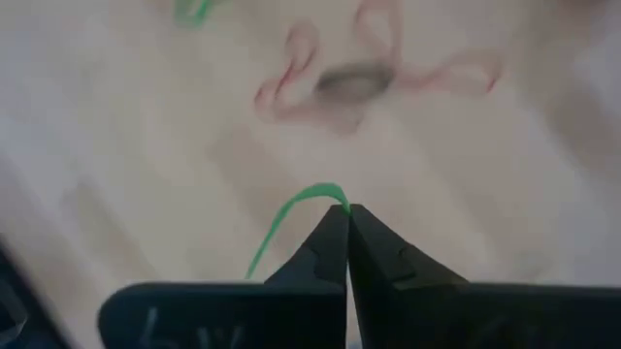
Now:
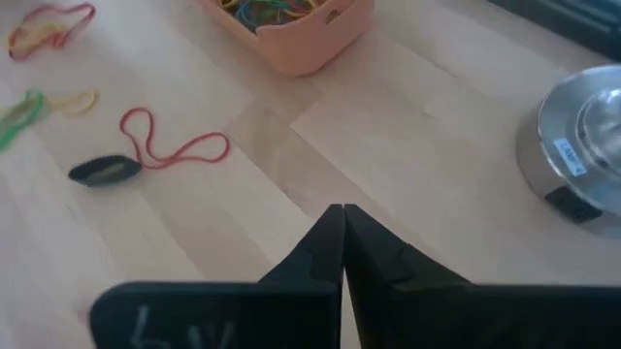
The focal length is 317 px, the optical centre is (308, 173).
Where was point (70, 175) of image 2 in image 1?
[318, 84]
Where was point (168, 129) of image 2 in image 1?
[415, 37]
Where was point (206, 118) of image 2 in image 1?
[464, 31]
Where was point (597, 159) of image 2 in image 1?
out of view
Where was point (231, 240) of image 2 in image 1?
[496, 185]
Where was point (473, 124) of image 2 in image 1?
out of view
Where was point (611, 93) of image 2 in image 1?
out of view
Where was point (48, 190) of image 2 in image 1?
[269, 92]
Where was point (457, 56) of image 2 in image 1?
out of view
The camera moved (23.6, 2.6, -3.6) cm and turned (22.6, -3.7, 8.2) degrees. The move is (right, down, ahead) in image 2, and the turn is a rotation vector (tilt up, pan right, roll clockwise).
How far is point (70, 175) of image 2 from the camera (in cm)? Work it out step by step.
In image 1: (318, 84)
Lens distortion: small
Without the rotation = (318, 84) rotated by (-22.6, 3.7, -8.2) degrees = (335, 209)
Shift in x = 335 - 70 = 265 px
Pixels from centre = 335 - 308 = 27 px
Depth = (focal length * move right - pixels from centre * move ahead) / shift = (317 * 23.6 - 27 * (-3.6)) / 265 = (7481.2 - (-97.2)) / 265 = 7578.4 / 265 = 28.6 cm
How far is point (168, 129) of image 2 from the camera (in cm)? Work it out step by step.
In image 1: (415, 37)
Lens distortion: small
Without the rotation = (415, 37) rotated by (-22.6, 3.7, -8.2) degrees = (417, 154)
Shift in x = 417 - 168 = 249 px
Pixels from centre = 417 - 308 = 109 px
Depth = (focal length * move right - pixels from centre * move ahead) / shift = (317 * 23.6 - 109 * (-3.6)) / 249 = (7481.2 - (-392.4)) / 249 = 7873.6 / 249 = 31.6 cm
